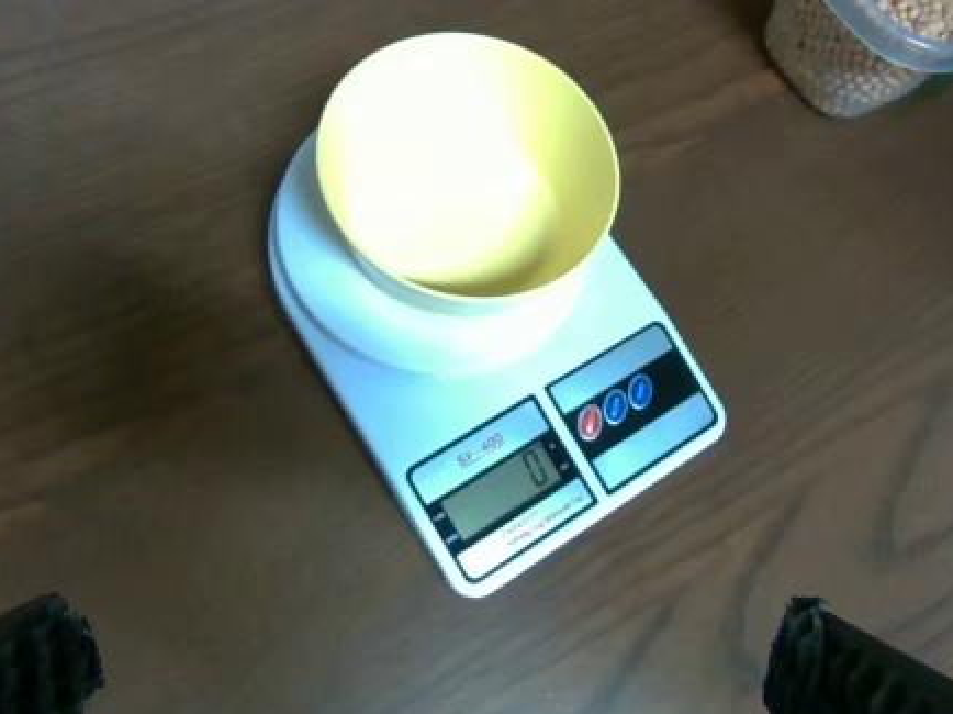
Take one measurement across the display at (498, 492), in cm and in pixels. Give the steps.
Real size ≈ 5.0 cm
Edges: (453, 522), (549, 460)
Apparent size = √((549 - 453)² + (522 - 460)²) = 114 px
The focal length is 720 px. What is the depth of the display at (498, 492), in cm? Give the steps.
Distance = focal length × real size / apparent size = 720 × 5.0 / 114 = 31.6 cm
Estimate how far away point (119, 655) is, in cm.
28.5
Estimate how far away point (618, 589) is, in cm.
31.8
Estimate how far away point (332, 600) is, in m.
0.302
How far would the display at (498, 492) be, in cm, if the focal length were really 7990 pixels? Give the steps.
Distance = focal length × real size / apparent size = 7990 × 5.0 / 114 = 350.4 cm
